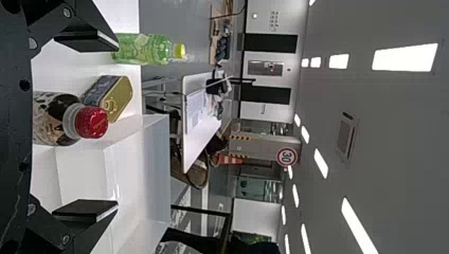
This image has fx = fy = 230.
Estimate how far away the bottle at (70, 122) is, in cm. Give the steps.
Actual span ≈ 5.9 cm
Endpoints: (70, 94), (70, 144)
Span in the image = 144 - 94 = 50 px
Distance from the camera = focal length * actual span / span in the image = 230 * 5.9 / 50 = 27.1 cm
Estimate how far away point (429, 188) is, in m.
2.158
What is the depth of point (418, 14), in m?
2.526
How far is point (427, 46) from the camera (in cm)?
229.3
